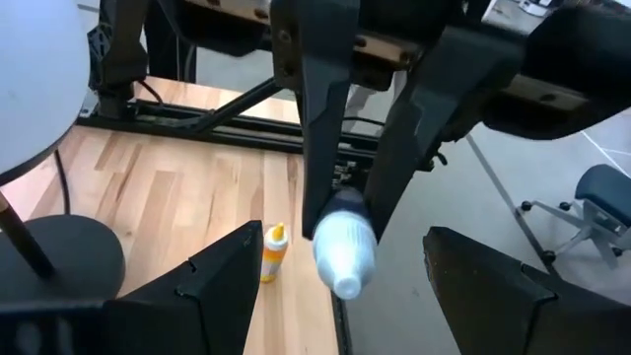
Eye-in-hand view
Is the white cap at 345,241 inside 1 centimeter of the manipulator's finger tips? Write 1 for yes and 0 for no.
0

